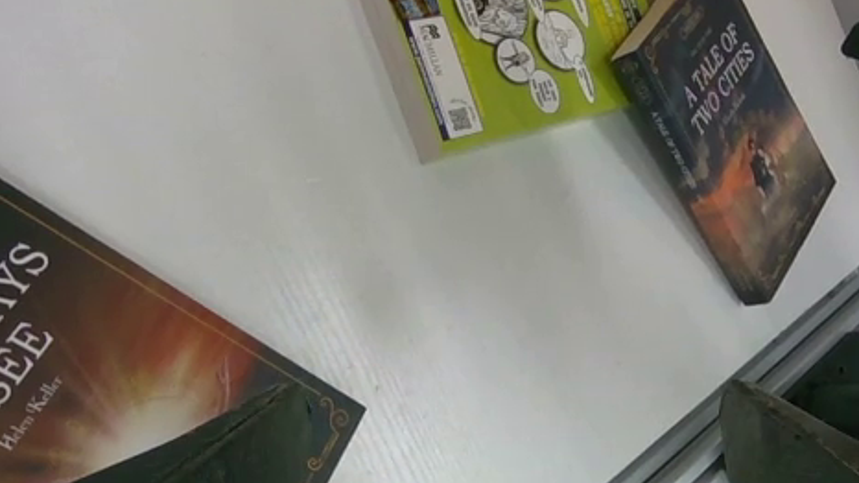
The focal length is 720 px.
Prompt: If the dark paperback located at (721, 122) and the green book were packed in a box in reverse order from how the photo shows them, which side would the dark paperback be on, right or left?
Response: left

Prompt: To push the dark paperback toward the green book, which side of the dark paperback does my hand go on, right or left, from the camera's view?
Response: right

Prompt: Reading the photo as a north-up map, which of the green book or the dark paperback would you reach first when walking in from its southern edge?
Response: the dark paperback

